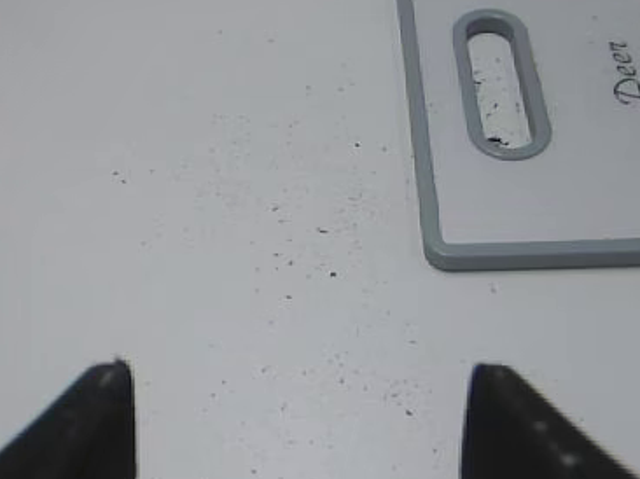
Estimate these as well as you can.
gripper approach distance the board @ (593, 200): 10.7 inches
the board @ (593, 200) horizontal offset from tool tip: right: 5.5 inches
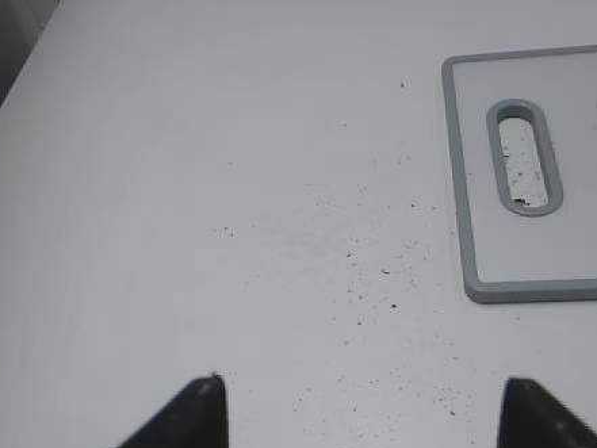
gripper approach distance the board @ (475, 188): 12.7 inches
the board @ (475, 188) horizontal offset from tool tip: right: 3.1 inches
